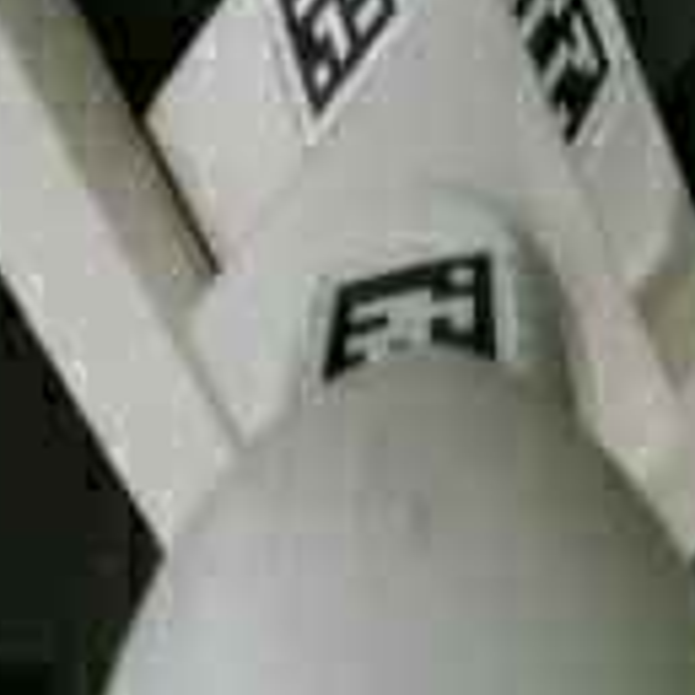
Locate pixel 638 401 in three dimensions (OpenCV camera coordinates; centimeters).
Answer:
(4.6, 0.5, 13.4)

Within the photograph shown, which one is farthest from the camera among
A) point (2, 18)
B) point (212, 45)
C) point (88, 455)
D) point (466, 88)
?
point (88, 455)

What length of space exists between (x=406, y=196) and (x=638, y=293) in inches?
3.18

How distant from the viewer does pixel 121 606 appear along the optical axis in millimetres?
222

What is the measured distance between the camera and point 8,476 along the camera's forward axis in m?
0.213

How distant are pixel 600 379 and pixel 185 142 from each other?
0.092 metres

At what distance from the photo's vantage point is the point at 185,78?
18.0 cm

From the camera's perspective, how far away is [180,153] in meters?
0.181

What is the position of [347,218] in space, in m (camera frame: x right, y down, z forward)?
(0.000, -0.011, 0.128)

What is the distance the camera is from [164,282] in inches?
6.86

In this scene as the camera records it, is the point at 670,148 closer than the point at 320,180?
No

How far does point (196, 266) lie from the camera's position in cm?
18.7

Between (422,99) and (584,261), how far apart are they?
0.029 meters

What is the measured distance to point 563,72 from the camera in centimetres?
16.9

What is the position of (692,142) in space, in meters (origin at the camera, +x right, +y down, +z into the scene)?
(0.076, -0.026, 0.187)

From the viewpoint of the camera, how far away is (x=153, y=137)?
7.26 inches

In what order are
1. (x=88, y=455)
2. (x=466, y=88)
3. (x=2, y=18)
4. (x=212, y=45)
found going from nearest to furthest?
(x=466, y=88) → (x=2, y=18) → (x=212, y=45) → (x=88, y=455)

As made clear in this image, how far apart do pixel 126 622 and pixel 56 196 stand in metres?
0.084

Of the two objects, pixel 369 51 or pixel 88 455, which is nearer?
pixel 369 51

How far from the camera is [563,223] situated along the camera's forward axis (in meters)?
0.128

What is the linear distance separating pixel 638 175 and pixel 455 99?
7.1cm
